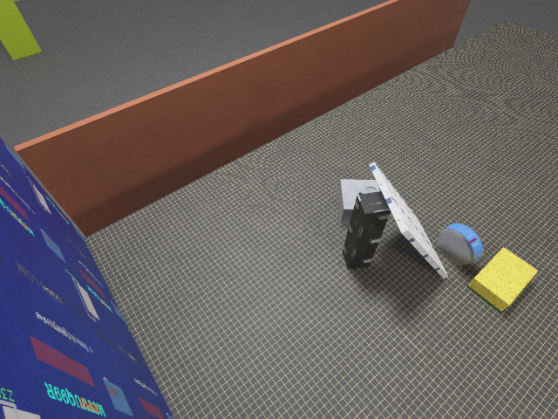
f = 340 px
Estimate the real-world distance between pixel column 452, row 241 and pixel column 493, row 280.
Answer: 4.0 inches
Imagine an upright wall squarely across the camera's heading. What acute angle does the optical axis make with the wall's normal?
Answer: 52°
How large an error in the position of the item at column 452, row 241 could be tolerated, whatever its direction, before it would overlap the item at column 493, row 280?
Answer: 0.7 inches
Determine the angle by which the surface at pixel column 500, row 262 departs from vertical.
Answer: 90°
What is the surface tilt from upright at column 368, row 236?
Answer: 0°
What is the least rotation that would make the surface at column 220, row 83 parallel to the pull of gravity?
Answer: 0°
